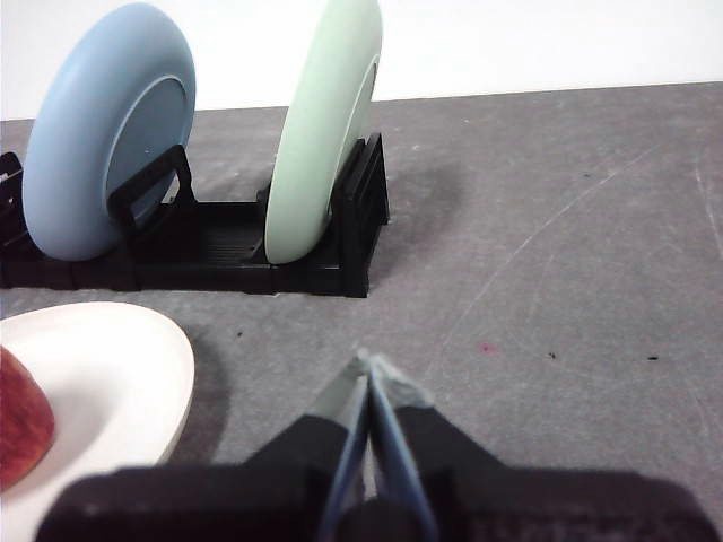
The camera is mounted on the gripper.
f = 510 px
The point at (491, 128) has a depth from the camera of sixty centimetres.
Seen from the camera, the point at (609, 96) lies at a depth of sixty-five centimetres.
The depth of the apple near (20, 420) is twenty-four centimetres.
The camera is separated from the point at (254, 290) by thirty-seven centimetres.
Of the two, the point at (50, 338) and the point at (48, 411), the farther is the point at (50, 338).
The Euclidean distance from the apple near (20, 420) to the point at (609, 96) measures sixty-eight centimetres.
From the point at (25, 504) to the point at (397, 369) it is twenty centimetres.
